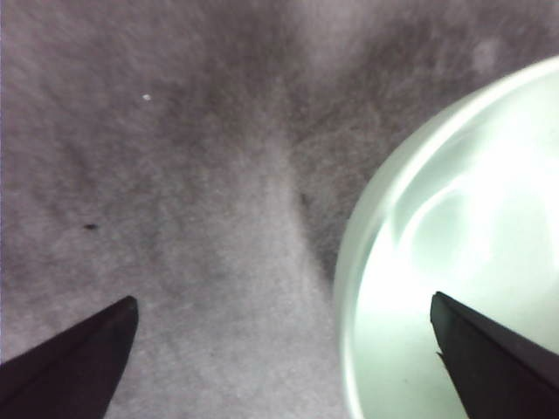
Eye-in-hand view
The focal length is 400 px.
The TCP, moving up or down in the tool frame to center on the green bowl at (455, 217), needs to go 0.6 in up.
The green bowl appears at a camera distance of 5.9 in.
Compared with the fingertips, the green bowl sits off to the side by 2.5 in right.
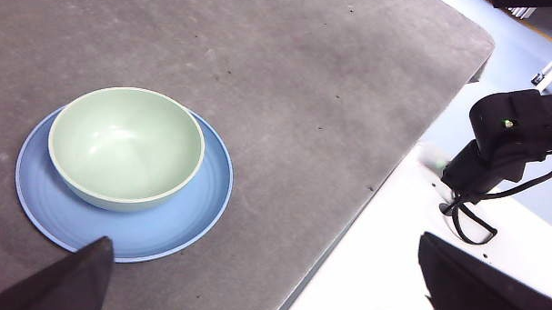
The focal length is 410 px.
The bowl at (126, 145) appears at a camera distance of 17.5 in.
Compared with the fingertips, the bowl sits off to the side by 6.0 in left.
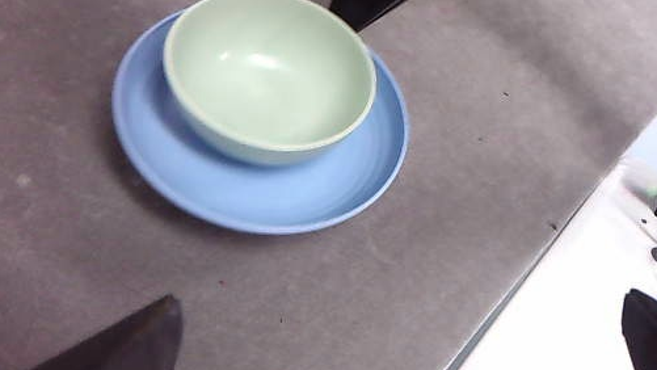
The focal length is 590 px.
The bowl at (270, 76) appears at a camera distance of 18.7 in.
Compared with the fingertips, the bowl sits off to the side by 4.2 in left.
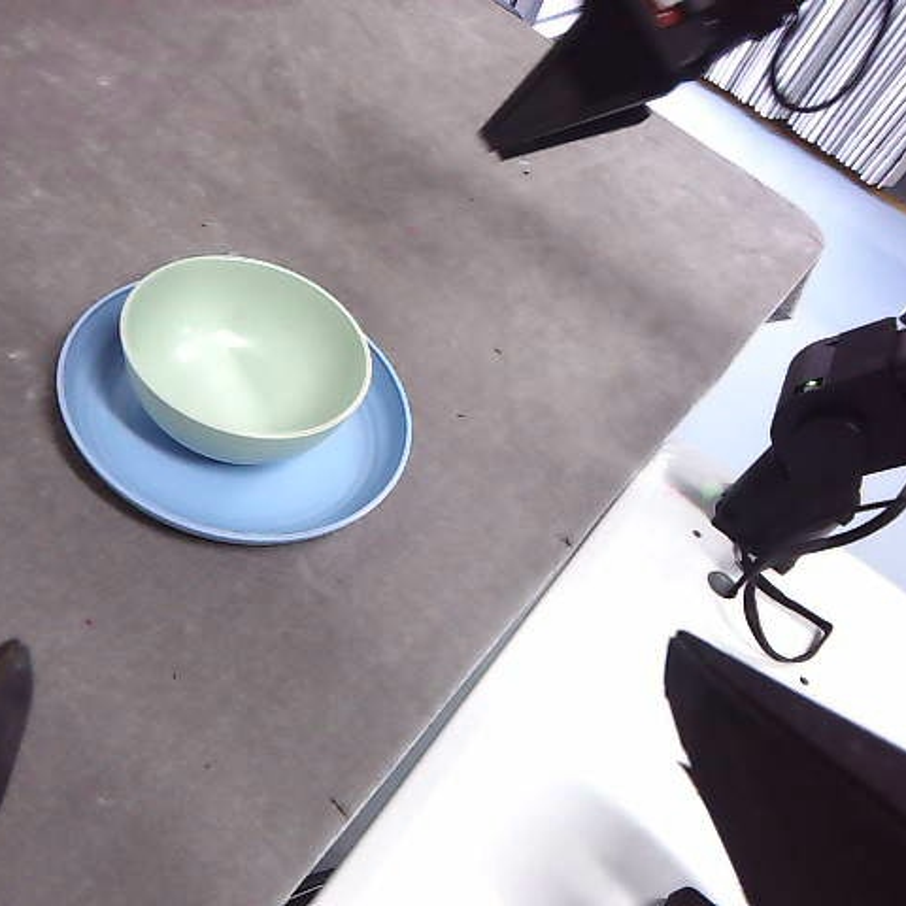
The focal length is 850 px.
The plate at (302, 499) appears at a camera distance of 18.6 in.
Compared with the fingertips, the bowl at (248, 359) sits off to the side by 2.5 in left.
